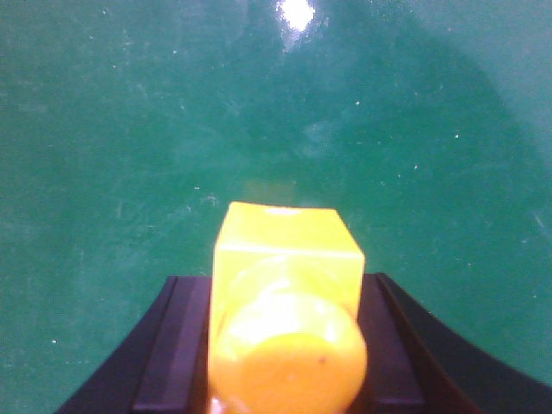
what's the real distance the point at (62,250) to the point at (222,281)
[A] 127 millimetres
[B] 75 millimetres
[A]
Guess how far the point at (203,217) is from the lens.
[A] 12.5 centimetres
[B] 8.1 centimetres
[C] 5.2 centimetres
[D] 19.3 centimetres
[D]
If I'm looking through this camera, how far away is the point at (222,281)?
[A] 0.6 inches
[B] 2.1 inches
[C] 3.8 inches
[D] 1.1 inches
[C]
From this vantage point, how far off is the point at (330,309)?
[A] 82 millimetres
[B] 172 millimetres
[A]
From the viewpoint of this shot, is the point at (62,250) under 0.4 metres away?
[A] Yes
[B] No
[A]
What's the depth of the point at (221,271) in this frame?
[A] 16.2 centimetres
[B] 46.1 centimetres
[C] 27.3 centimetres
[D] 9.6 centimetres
[D]
